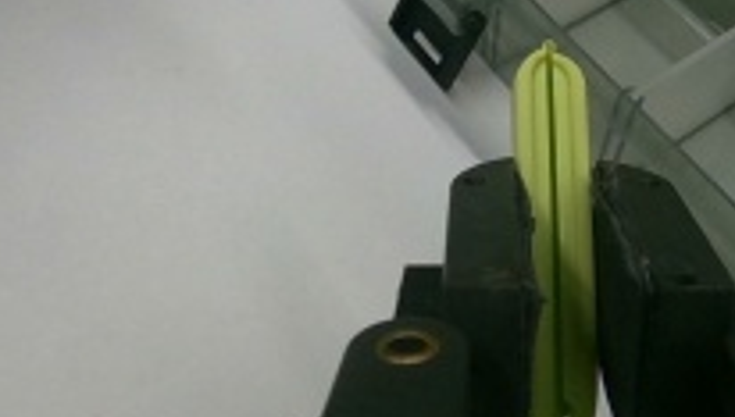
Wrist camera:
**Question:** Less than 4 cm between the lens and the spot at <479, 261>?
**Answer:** no

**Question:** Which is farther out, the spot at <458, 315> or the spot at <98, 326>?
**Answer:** spot at <98, 326>

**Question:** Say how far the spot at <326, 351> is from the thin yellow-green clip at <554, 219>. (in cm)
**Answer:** 10.4

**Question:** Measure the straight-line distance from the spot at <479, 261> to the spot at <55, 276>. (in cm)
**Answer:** 15.0

